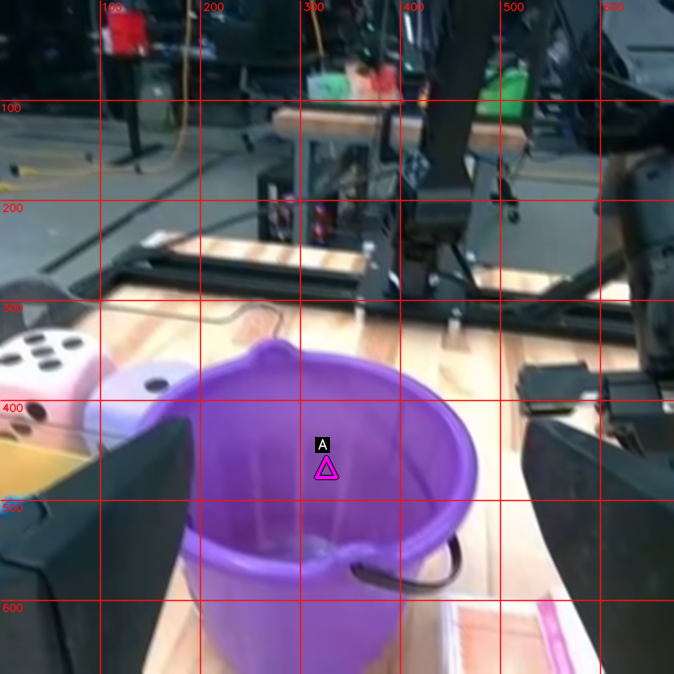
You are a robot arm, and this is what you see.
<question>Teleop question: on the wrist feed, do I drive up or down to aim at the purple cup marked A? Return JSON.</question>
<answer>{"result": "down"}</answer>
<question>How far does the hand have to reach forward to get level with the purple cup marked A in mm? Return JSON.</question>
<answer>{"result_mm": 241}</answer>
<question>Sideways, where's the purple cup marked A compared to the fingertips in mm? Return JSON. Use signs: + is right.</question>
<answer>{"right_mm": -1}</answer>
